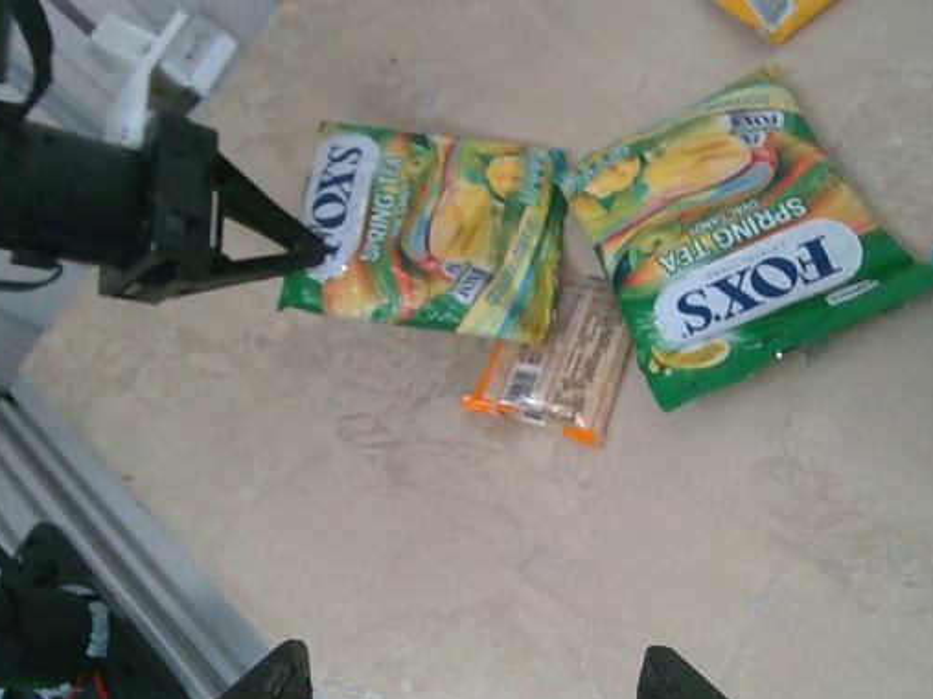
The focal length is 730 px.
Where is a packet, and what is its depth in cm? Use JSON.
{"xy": [738, 247], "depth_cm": 35.0}
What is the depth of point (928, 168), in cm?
35.7
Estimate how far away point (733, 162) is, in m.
0.365
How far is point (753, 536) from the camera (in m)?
0.336
